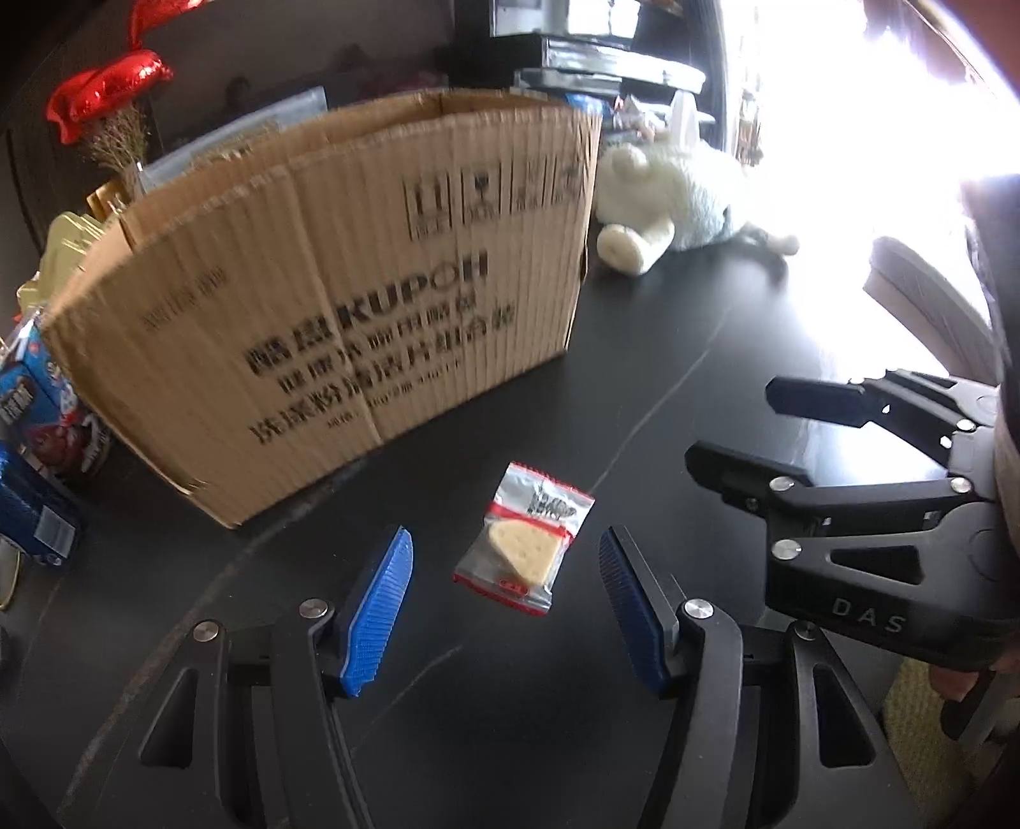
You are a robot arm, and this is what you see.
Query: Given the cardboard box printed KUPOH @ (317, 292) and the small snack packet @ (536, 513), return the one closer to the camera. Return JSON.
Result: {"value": "cardboard box printed KUPOH"}
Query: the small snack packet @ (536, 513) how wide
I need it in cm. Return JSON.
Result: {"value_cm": 3.8}
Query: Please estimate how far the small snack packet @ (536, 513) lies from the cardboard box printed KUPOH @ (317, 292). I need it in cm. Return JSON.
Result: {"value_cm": 12.9}
